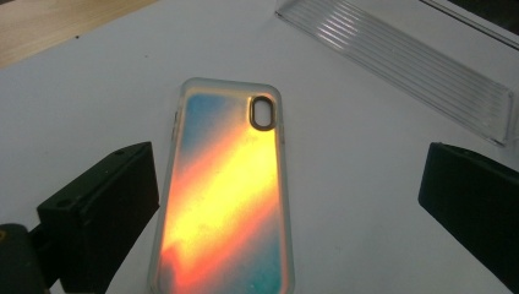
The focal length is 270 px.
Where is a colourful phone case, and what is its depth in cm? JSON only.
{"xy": [227, 190], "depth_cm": 16.8}
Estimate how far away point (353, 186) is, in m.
0.186
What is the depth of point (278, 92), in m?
0.219
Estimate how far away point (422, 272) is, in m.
0.163
